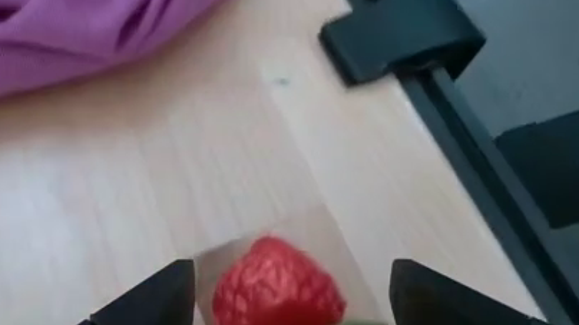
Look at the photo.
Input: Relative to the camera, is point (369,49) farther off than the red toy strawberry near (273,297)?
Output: Yes
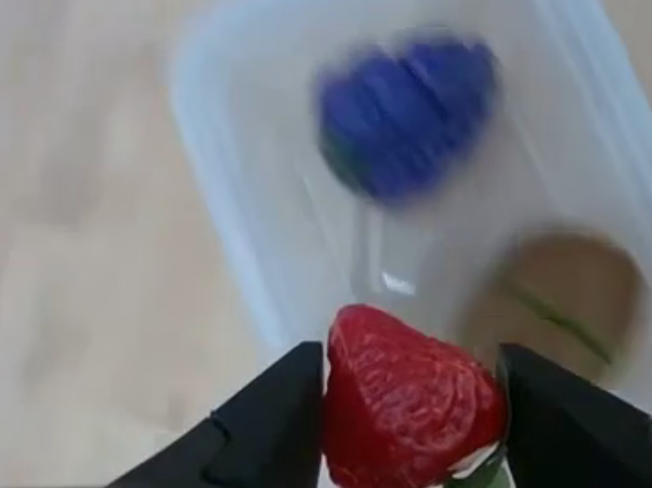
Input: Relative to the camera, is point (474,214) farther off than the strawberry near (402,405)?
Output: Yes
